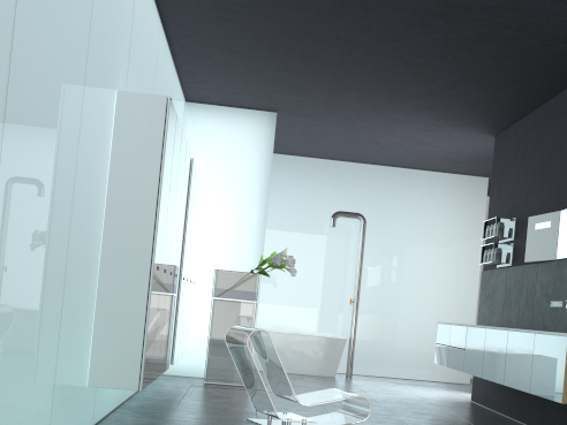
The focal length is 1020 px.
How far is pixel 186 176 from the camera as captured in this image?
403 inches

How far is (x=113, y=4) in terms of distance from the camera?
290 inches

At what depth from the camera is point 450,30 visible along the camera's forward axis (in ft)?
31.4

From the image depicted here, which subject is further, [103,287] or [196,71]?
[196,71]

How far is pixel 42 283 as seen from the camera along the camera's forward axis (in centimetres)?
570

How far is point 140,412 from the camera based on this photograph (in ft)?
30.7

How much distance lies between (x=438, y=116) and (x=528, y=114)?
1286mm

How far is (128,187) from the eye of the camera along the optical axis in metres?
7.79

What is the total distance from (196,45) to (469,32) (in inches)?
124

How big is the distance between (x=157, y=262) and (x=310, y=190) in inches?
409

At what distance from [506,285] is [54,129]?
328 inches

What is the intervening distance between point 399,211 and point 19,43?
13.9 m

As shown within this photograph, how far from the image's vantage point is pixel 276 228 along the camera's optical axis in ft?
59.5

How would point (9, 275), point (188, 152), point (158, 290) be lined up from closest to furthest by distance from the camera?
1. point (9, 275)
2. point (158, 290)
3. point (188, 152)

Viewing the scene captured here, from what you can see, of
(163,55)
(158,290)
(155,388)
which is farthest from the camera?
(155,388)

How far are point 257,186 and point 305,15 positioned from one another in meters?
4.95

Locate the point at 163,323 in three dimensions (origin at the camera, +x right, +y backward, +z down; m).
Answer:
(-1.05, -9.05, 0.97)

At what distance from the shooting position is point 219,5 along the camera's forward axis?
9.66m

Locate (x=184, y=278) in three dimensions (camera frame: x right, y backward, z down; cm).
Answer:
(-109, -1150, 74)

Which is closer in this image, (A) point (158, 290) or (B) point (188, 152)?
(A) point (158, 290)

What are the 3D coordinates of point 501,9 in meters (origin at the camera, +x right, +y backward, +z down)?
(1.87, -8.76, -1.73)

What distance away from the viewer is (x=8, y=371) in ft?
16.6

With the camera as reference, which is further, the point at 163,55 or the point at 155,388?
the point at 155,388
